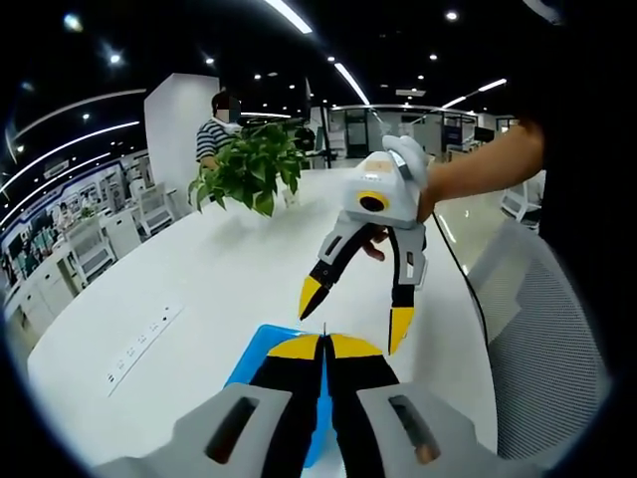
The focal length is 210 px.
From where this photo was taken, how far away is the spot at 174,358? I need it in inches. 9.7 in
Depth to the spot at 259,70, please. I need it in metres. 2.907 m
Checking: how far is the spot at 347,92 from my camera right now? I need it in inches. 178.0 in
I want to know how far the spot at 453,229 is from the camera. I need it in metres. 2.310 m
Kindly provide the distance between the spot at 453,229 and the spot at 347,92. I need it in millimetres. 4470 mm
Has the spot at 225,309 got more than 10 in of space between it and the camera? yes
